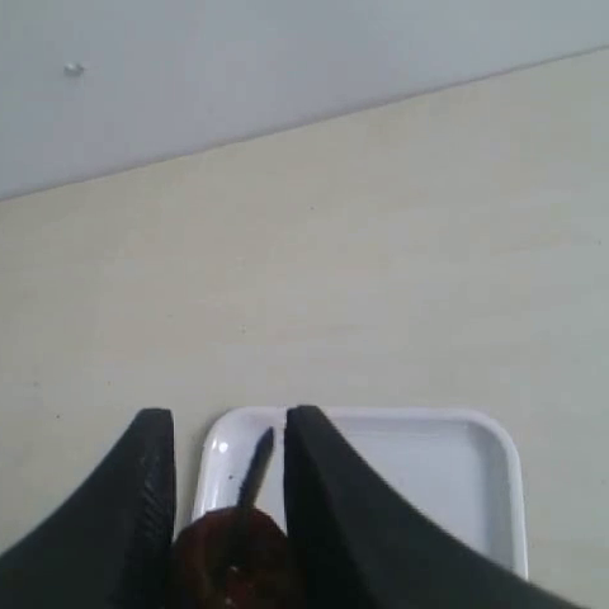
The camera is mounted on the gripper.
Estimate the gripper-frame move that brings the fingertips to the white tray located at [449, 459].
Move the gripper 13 cm to the right, 15 cm down and 20 cm forward.
